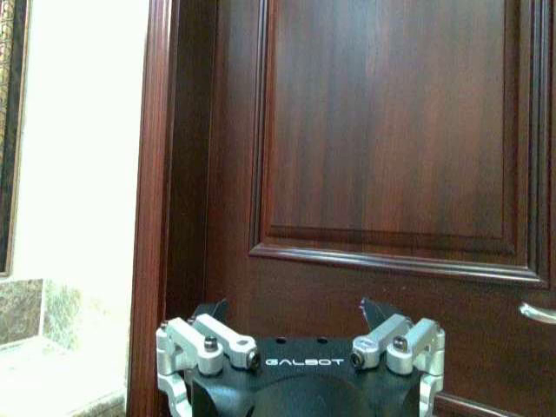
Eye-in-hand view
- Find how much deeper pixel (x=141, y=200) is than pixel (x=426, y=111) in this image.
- 4.7 in
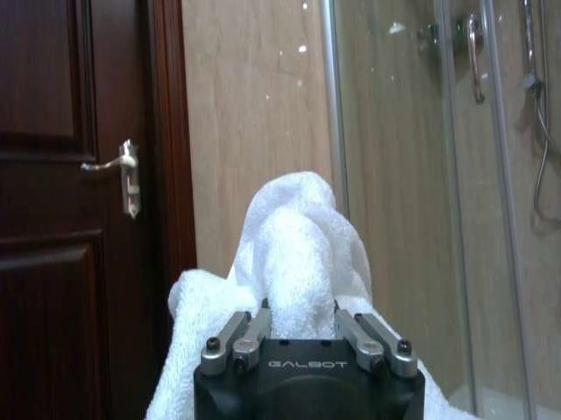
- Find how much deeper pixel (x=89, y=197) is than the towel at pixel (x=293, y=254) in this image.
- 19.3 in
